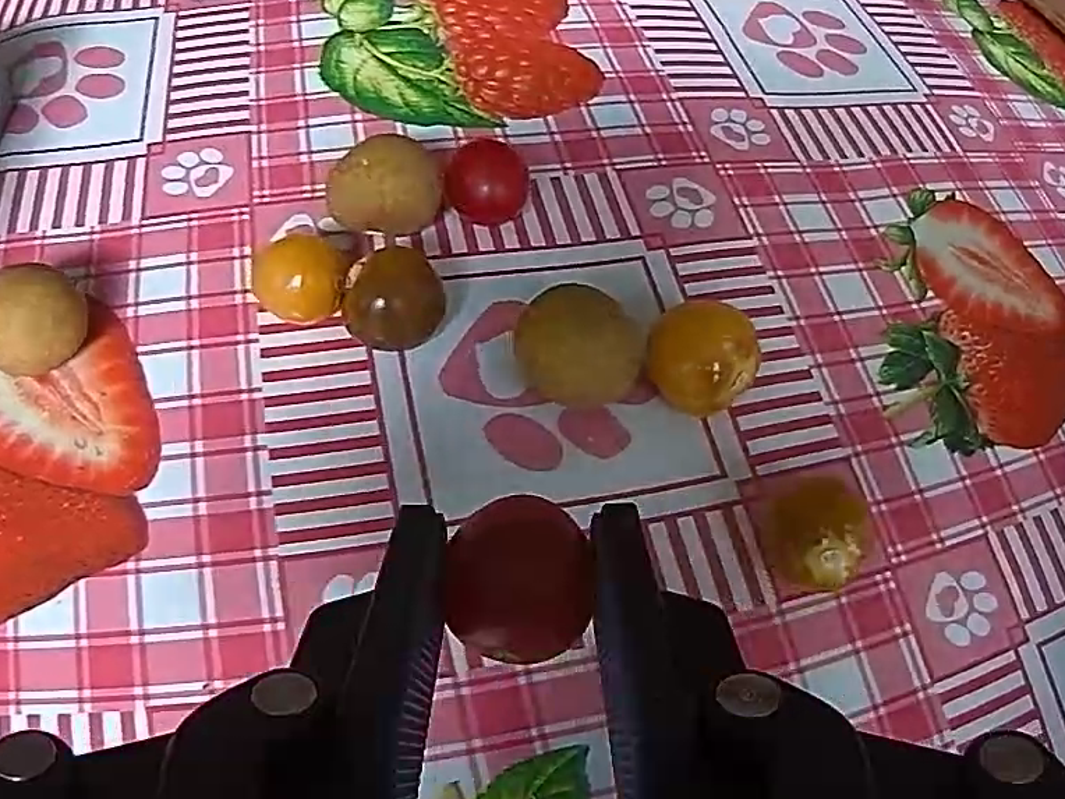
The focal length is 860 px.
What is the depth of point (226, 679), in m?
0.146
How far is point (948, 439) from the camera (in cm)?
19.5
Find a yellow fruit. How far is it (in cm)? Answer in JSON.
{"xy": [34, 315], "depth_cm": 16.3}
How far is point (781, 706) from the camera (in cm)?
7.6
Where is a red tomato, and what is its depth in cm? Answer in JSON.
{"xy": [483, 177], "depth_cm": 20.6}
